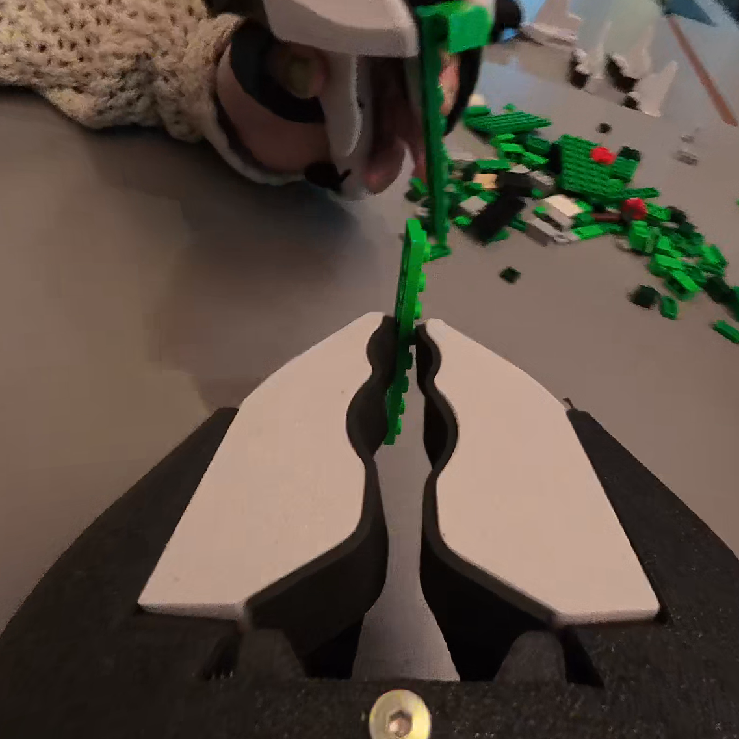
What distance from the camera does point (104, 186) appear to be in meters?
0.27

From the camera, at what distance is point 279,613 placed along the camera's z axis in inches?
2.58

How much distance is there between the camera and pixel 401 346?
135 millimetres

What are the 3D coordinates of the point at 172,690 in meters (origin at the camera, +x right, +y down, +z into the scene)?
(-0.020, 0.034, 0.057)

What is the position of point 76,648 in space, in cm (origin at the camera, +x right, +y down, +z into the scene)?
(-3.2, 3.1, 6.2)

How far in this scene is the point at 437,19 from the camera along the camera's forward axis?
0.12 metres

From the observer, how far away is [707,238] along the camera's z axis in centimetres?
34.1

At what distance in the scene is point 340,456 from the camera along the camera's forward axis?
0.278ft

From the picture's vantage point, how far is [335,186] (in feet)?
0.87

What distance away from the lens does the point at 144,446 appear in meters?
0.18

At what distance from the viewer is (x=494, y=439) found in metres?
0.09
